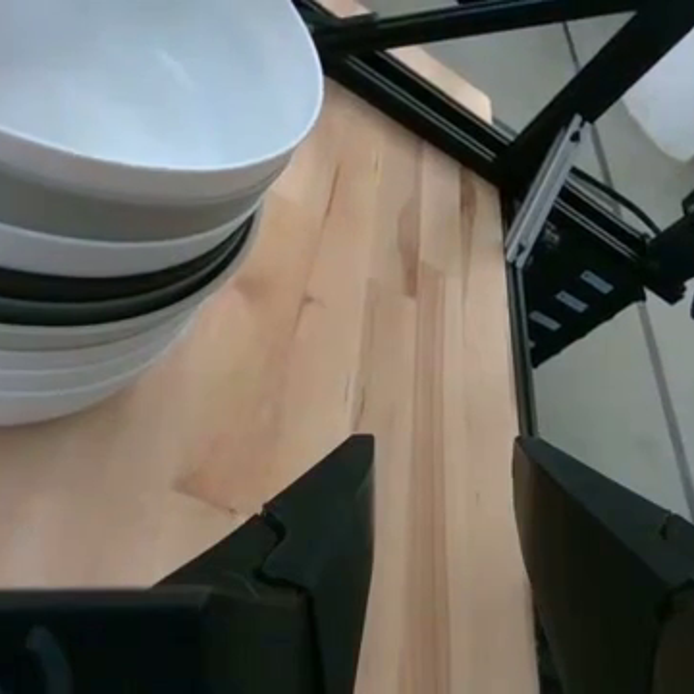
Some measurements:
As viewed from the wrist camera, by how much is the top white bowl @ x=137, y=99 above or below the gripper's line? Up by 66 mm
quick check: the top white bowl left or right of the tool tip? Left
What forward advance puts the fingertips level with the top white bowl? 159 mm
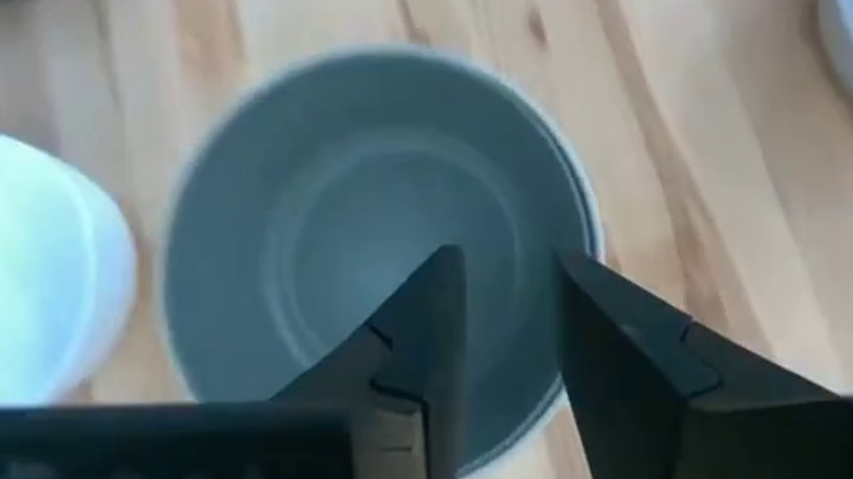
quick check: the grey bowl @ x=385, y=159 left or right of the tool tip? Left
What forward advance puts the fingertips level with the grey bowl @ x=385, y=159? 168 mm
